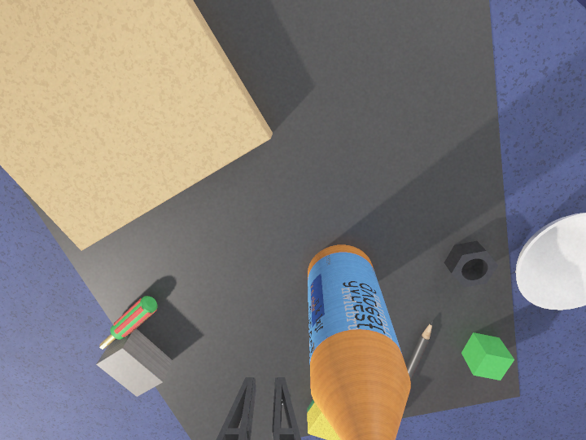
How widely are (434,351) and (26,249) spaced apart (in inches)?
18.39

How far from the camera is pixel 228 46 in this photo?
28.7 centimetres

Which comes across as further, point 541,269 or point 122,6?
point 541,269

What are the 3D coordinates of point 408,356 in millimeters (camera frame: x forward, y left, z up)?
(423, -139, -163)

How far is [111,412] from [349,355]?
0.414m

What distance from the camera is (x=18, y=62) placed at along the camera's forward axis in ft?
0.892

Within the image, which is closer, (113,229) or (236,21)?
(236,21)

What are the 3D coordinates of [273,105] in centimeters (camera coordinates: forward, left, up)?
(30.5, 1.6, 9.8)

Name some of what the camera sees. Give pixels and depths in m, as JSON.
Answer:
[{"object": "bowl", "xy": [555, 265], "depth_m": 0.361}, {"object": "screwdriver", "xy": [131, 319], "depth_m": 0.382}, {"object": "pen", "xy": [419, 350], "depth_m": 0.406}, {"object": "bottle", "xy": [353, 348], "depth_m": 0.235}, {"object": "box", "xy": [115, 107], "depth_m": 0.285}, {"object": "block", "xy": [135, 363], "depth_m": 0.393}]

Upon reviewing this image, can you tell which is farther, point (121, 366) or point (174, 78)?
point (121, 366)

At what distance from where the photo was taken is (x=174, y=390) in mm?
458

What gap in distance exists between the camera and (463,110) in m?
0.303

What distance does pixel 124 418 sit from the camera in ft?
1.587

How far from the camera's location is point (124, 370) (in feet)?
1.308

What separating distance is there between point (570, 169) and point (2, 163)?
50.5 cm

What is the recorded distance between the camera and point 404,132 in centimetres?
31.2

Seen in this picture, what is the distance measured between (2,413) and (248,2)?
0.604m

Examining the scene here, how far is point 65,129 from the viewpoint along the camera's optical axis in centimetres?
29.3
